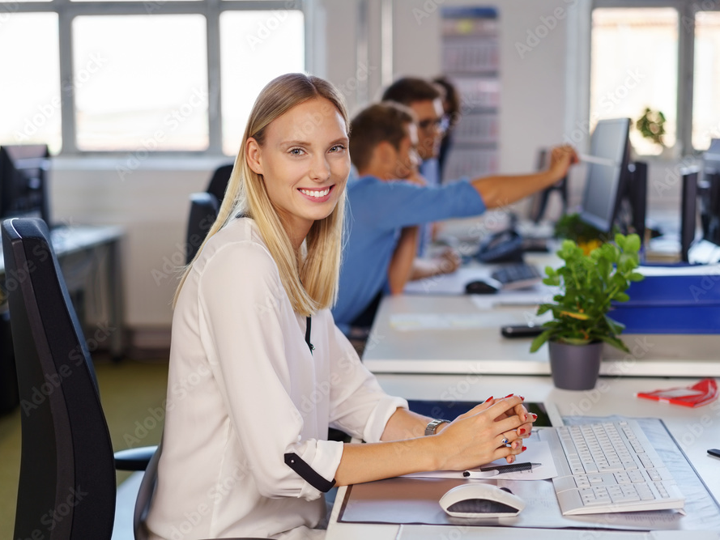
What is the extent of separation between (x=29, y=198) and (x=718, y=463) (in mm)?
3658

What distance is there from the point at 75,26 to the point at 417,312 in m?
3.96

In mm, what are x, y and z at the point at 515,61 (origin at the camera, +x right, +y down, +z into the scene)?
(1036, -1386, 5524)

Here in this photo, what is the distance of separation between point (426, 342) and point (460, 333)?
14 cm

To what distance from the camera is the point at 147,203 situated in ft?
17.2

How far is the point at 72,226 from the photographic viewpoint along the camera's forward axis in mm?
5152

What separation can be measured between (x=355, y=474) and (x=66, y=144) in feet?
16.0

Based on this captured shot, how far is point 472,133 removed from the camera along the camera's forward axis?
5.69m

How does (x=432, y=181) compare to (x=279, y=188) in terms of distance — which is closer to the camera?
(x=279, y=188)

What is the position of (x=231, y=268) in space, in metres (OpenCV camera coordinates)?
(-0.19, 0.00, 1.24)

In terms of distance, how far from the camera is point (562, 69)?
5.50m

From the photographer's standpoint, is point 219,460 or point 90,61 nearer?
point 219,460

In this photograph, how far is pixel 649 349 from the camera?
187cm

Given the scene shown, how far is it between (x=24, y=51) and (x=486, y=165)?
3.15 metres

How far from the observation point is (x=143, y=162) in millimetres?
5516

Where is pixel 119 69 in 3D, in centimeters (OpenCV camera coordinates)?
(-157, -131, 548)

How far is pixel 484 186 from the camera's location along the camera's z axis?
2.60 meters

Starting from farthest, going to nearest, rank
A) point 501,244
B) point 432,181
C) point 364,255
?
1. point 432,181
2. point 501,244
3. point 364,255

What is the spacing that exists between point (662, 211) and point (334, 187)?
454 cm

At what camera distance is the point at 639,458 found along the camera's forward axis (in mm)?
1266

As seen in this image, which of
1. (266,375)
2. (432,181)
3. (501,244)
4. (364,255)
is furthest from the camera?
(432,181)

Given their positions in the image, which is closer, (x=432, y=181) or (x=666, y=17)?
(x=432, y=181)

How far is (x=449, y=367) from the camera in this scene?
1.91 metres
